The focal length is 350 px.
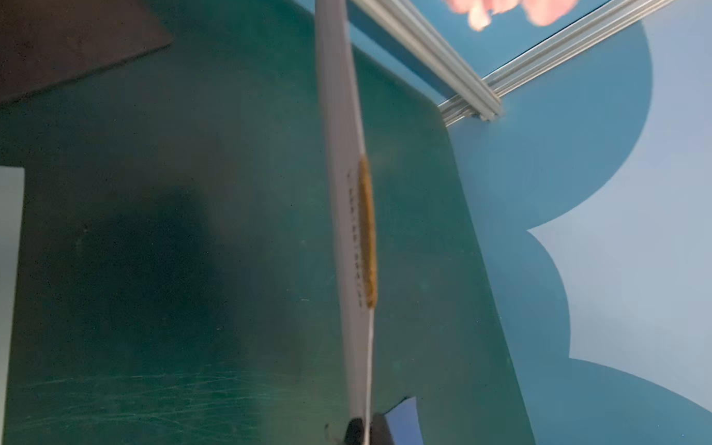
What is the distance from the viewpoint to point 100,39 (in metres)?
0.204

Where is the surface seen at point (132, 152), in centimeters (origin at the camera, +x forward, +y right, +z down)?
(20.3, -12.7, -3.7)

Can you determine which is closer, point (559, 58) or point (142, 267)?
point (142, 267)

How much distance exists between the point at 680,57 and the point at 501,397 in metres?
0.504

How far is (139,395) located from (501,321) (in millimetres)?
567

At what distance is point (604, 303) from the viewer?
1.701ft

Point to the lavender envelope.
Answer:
(339,103)

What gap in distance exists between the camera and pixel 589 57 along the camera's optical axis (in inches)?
20.70

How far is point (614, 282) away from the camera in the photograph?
51.1cm

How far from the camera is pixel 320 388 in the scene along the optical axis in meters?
0.256

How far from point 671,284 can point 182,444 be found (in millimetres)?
606

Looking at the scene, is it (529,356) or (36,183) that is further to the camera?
(529,356)

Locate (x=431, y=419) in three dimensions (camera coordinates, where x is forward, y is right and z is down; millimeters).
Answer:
(350, 78, 187)

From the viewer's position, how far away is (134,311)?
182mm

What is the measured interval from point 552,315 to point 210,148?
1.843ft

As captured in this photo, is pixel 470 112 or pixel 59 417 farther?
pixel 470 112

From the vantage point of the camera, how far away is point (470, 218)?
59.4 centimetres

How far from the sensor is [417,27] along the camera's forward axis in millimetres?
397
